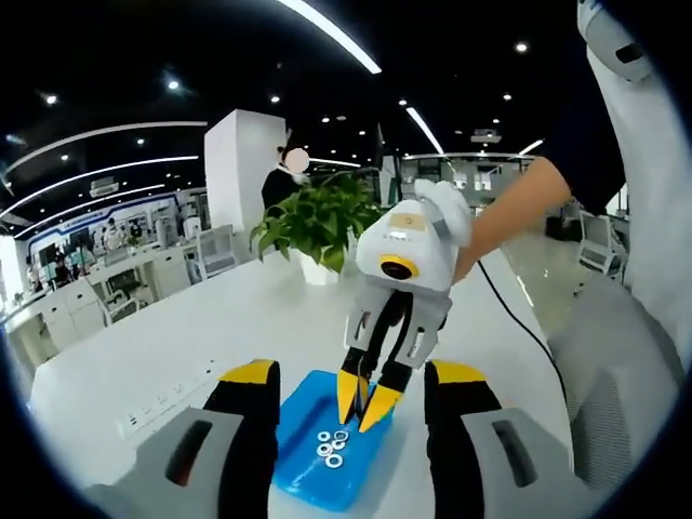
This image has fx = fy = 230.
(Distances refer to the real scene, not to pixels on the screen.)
the spot at x=281, y=94–the spot at x=438, y=268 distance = 379.7 cm.
z offset the spot at x=490, y=136 from the spot at x=281, y=94 = 157.0 cm.
sensor-to-spot at x=383, y=279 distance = 18.6 cm.
d_depth(the spot at x=461, y=174, the spot at x=456, y=287) = 438.3 cm.
farther of the spot at x=438, y=268 and the spot at x=287, y=305 = The spot at x=287, y=305.
